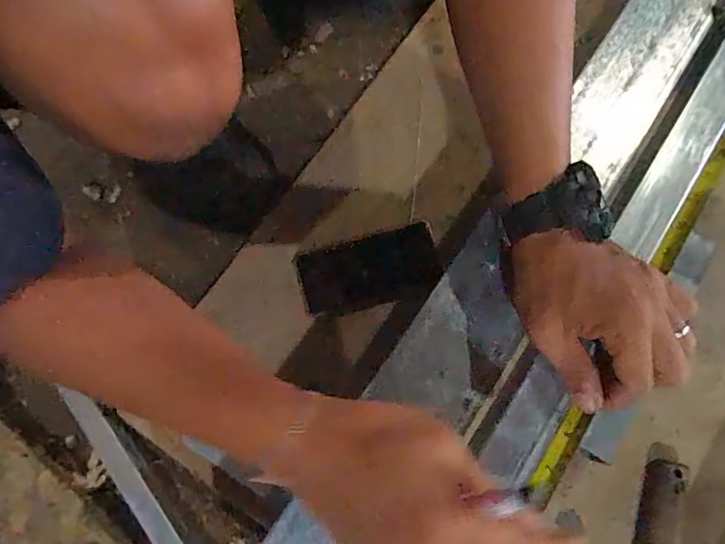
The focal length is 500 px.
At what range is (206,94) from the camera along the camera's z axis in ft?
0.871

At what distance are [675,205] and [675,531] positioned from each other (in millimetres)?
326

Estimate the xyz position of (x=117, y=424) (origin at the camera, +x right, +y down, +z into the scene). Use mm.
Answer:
(-264, 164, 543)

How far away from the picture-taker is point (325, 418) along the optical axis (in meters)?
0.253

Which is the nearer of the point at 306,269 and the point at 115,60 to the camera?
the point at 115,60

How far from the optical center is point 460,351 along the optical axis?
1.209ft

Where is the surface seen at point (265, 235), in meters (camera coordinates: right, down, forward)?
(-0.115, -0.043, 0.596)

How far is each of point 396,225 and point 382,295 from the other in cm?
8.8

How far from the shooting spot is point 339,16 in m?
0.715

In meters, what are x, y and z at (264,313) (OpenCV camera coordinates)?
(-0.112, 0.047, 0.574)

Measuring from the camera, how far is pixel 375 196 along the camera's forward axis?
24.15 inches

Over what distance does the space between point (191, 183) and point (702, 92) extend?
1.733 ft

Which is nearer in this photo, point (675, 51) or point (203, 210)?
point (675, 51)

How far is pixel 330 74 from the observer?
28.06 inches

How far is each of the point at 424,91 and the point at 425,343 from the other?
39.9cm

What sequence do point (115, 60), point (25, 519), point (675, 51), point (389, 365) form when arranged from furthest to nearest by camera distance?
point (25, 519) > point (675, 51) > point (389, 365) > point (115, 60)

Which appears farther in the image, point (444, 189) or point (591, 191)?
point (444, 189)

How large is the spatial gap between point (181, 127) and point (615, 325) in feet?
0.910

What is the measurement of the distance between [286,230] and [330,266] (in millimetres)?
68

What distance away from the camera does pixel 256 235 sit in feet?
1.955

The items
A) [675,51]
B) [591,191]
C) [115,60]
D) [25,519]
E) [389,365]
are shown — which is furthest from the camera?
[25,519]

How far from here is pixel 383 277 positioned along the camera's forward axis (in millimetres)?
587

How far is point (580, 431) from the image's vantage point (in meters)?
0.333
